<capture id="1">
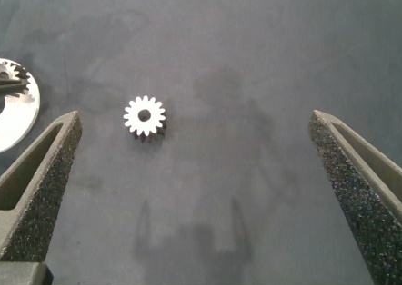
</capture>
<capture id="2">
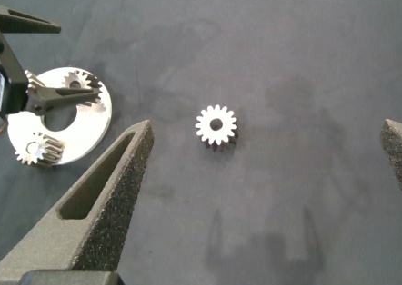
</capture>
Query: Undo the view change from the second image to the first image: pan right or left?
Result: Left
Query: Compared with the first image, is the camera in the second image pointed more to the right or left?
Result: Left
